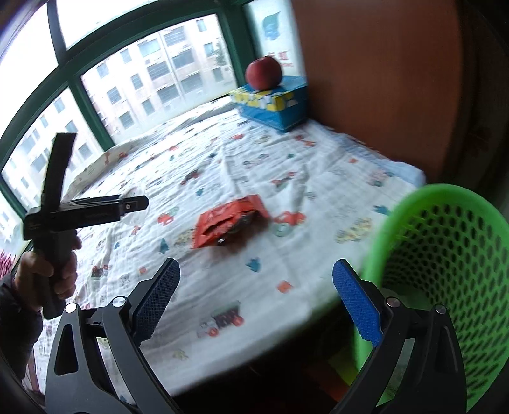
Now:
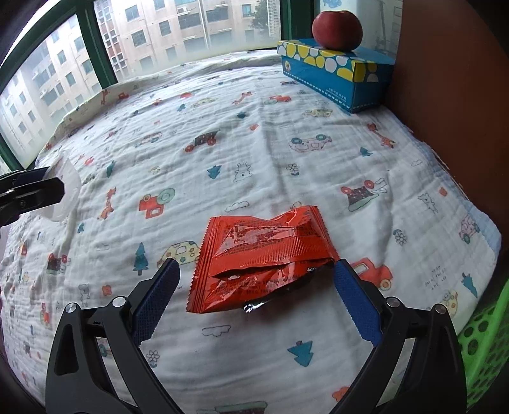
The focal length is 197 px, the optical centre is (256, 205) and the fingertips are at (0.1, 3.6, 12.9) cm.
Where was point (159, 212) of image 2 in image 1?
[171, 220]
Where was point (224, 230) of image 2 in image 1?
[207, 215]
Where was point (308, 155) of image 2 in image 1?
[253, 168]
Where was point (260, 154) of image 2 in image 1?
[224, 176]
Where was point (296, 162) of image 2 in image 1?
[246, 175]
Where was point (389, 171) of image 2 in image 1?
[306, 162]
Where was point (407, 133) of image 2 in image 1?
[325, 132]
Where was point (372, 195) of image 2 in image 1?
[291, 179]
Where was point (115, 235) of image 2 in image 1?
[144, 240]
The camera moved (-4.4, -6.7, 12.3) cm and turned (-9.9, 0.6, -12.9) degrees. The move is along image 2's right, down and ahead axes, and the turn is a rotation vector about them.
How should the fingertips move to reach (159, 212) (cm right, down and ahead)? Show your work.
Match in image 1: (171, 220)
Lens distortion: small
Without the rotation = (171, 220) rotated by (9.9, -0.6, 12.9) degrees = (170, 166)
Disparity in y = 166 - 212 = -46 px
Pixels from centre = 166 - 205 = -39 px
Depth = (focal length * move down - pixels from centre * move ahead) / disparity = (197 * (-6.7) - (-39) * 12.3) / (-46) = (-1319.9 - (-479.7)) / (-46) = -840.2 / (-46) = 18.3 cm
Right of the camera ≈ -9.8 cm
Down from the camera ≈ 0.7 cm
Offset = (right, down, depth) - fingertips = (-9.8, 0.7, 18.3) - (0.1, 3.6, 12.9) = (-9.9, -2.9, 5.4) cm
Is that point where the fingertips would close? no
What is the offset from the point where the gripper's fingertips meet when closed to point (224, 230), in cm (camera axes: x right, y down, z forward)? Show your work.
Match in image 1: (207, 215)
Lens distortion: small
Without the rotation = (207, 215) rotated by (9.9, -0.6, 12.9) degrees = (207, 169)
Disparity in y = 169 - 230 = -61 px
Pixels from centre = 169 - 205 = -36 px
Depth = (focal length * move down - pixels from centre * move ahead) / disparity = (197 * (-6.7) - (-36) * 12.3) / (-61) = (-1319.9 - (-442.8)) / (-61) = -877.1 / (-61) = 14.4 cm
Right of the camera = (x - centre x) * depth / focal length = (224 - 256) * 14.4 / 197 = -2.3 cm
Down from the camera = (y - centre y) * depth / focal length = (230 - 205) * 14.4 / 197 = 1.8 cm
Offset = (right, down, depth) - fingertips = (-2.3, 1.8, 14.4) - (0.1, 3.6, 12.9) = (-2.4, -1.8, 1.5) cm
Is that point where the fingertips would close? no
